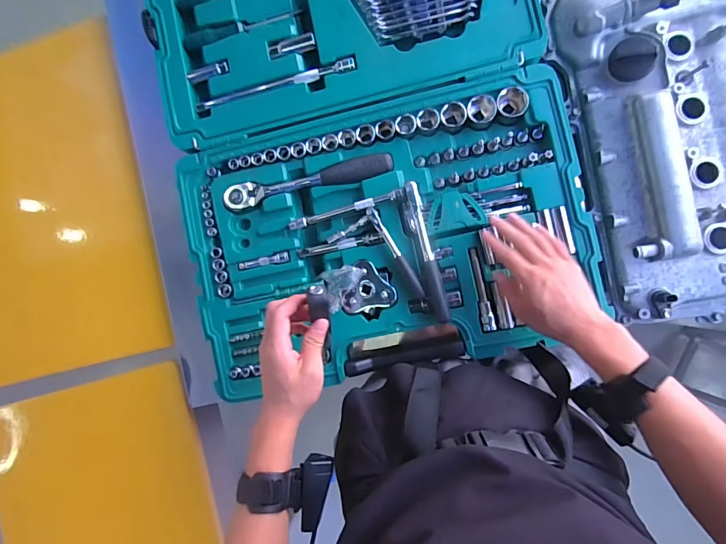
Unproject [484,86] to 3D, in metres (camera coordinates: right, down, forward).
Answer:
(0.167, -0.254, 0.548)

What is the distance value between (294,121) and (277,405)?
0.403 meters

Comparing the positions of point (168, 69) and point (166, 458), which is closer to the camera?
point (168, 69)

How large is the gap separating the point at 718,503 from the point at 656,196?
0.349 metres

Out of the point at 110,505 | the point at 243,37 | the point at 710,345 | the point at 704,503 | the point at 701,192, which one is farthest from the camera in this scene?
the point at 710,345

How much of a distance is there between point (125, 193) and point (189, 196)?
0.674 metres

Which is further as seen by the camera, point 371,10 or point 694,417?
point 371,10

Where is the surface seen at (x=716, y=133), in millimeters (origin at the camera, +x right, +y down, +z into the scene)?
(464, -182, 523)

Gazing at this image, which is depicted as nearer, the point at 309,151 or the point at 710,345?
the point at 309,151

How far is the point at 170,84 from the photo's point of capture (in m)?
0.608

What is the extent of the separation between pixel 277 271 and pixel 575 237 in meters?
0.409

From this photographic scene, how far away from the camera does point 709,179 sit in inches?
20.57

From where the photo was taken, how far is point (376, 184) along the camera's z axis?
567 millimetres

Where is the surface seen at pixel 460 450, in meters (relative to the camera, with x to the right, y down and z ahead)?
(0.084, 0.153, 0.342)

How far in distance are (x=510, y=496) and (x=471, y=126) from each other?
0.461 metres

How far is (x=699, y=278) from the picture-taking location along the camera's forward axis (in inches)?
20.68

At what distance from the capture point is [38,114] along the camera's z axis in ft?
2.941

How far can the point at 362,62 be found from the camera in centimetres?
57.7

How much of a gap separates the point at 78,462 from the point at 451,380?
0.658 metres

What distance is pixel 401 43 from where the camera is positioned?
1.866ft

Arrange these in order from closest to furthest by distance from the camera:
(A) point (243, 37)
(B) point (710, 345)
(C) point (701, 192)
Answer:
1. (C) point (701, 192)
2. (A) point (243, 37)
3. (B) point (710, 345)

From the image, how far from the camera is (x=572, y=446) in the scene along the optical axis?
39.9 centimetres

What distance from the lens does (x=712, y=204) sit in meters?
0.522
